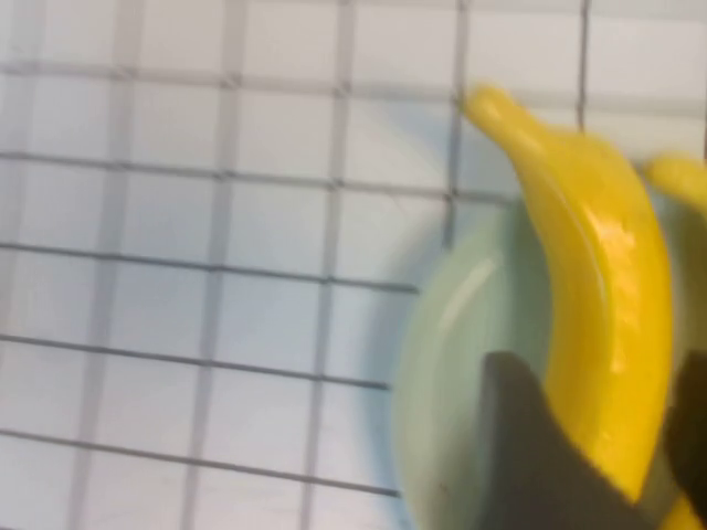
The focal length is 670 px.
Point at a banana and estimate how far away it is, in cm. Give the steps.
Location: (588, 204)
Edge pixels: (550, 127), (648, 466)
Size in the image = sqrt((648 - 550)^2 + (466 - 127)^2) = 353 px
Physical size ≈ 12.7 cm
Depth = focal length * physical size / size in the image = 670 * 12.7 / 353 = 24.1 cm
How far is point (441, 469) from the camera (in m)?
0.274
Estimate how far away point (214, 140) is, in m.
0.323
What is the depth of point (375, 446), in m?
0.285
